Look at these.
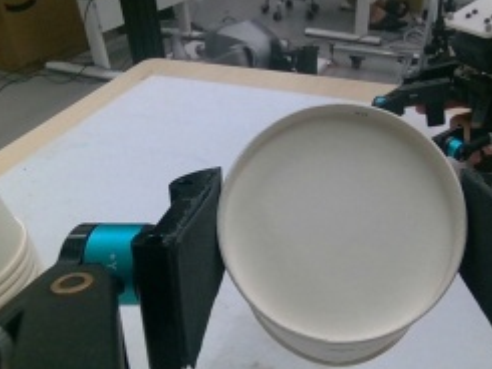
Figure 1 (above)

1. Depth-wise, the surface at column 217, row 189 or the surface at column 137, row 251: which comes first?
The surface at column 137, row 251 is closer to the camera.
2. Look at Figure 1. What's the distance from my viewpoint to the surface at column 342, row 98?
Roughly 0.599 m from the viewpoint.
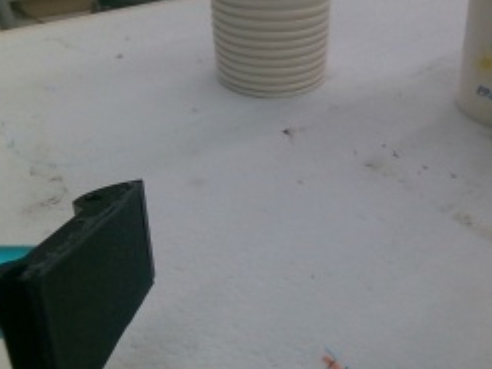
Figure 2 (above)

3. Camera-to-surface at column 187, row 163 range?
Around 0.210 m.
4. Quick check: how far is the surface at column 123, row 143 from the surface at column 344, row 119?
I get 0.118 m.
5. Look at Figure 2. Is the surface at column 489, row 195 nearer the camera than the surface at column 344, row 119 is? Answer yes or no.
Yes.
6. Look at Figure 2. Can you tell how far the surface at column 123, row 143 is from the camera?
The camera is 0.226 m from the surface at column 123, row 143.
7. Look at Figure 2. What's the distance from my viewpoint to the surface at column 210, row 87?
Roughly 0.278 m from the viewpoint.
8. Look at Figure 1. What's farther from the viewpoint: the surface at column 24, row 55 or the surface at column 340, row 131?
The surface at column 24, row 55 is further.
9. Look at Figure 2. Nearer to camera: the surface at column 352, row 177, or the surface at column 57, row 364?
Pretty sure it's the surface at column 57, row 364.
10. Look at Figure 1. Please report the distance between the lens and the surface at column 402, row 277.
It's 0.083 m away.
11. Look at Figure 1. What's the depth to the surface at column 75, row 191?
That's 0.440 m.
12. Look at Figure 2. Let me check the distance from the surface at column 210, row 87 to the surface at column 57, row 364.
I'd say 0.228 m.
